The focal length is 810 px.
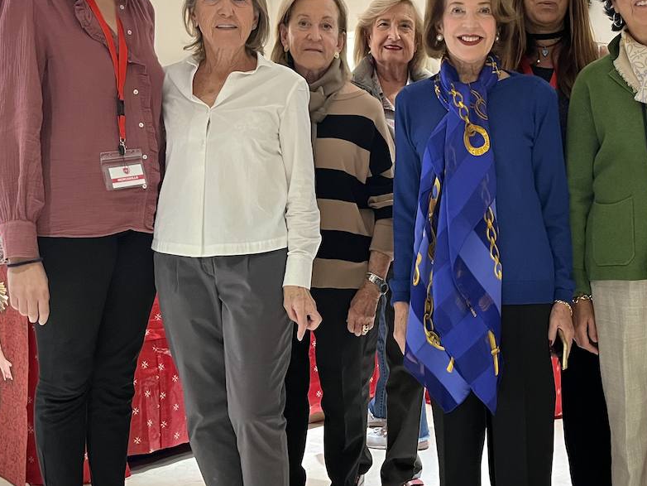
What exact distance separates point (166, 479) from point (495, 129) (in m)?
1.99

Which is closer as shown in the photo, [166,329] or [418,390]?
[166,329]

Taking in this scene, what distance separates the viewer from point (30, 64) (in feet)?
6.24

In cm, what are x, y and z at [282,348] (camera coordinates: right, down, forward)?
(-10, 26, 208)

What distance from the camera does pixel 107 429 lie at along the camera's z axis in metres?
2.14

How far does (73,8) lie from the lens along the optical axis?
6.61ft

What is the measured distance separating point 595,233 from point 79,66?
4.17 feet

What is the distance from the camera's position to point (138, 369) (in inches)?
123

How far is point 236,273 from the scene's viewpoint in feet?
6.57

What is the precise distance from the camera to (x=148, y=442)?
3210mm

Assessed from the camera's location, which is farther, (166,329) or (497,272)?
(166,329)

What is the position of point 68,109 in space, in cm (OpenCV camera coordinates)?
(-60, -32, 197)

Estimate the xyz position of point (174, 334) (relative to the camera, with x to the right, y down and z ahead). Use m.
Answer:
(-0.37, 0.23, 2.10)

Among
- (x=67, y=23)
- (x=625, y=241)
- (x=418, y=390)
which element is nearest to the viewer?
(x=625, y=241)

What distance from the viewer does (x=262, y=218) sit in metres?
2.02

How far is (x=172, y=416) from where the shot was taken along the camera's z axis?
3.25 m

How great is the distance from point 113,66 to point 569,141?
3.65 feet

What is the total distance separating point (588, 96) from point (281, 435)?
1136mm

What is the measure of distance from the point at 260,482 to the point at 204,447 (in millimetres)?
171

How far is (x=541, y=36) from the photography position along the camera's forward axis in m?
2.05

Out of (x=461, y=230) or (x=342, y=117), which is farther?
(x=342, y=117)

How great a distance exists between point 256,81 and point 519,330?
2.96 feet

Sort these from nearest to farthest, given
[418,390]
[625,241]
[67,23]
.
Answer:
[625,241] → [67,23] → [418,390]
